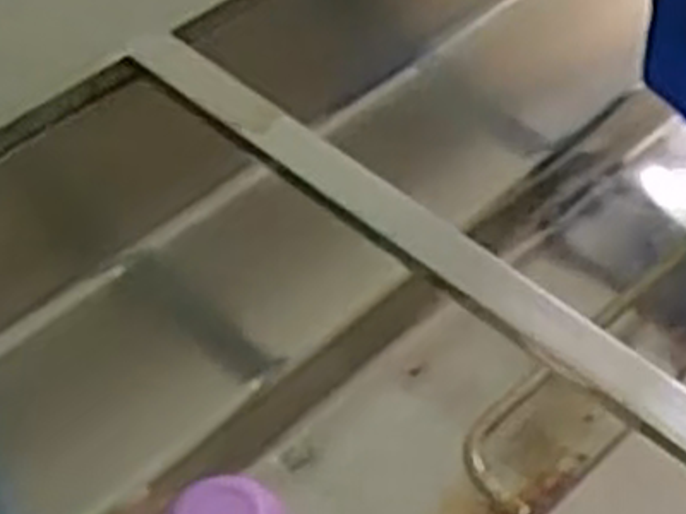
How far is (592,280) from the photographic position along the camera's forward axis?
1.121 metres

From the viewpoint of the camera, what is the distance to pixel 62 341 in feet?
3.514

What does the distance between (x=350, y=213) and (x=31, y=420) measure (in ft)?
1.371

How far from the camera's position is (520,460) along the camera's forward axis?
93.7 centimetres

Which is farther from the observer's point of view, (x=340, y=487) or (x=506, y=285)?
(x=340, y=487)

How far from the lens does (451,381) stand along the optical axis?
0.970m

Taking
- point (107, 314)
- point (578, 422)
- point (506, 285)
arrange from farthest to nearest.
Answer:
point (107, 314) > point (578, 422) > point (506, 285)

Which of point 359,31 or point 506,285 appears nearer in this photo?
point 506,285

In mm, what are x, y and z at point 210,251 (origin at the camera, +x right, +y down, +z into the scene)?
(-97, -5, 1039)

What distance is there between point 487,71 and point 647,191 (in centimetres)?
18.2

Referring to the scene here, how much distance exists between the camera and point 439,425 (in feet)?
3.209

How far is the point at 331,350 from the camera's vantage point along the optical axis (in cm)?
94.2

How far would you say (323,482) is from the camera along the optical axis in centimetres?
99.7

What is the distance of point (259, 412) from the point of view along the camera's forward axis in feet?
3.037

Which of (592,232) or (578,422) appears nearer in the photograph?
(578,422)

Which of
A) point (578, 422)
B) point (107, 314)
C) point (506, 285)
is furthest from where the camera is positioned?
point (107, 314)

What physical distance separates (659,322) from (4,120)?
19.69 inches

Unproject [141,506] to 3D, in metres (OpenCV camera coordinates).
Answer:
(-0.125, 0.157, 0.899)

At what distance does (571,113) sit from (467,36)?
0.462 ft

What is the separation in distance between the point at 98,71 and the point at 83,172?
14.6cm

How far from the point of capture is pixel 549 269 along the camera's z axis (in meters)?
1.115

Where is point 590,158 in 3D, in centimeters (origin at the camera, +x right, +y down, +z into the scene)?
(20.8, -8.2, 112.8)

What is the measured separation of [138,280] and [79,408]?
0.391ft
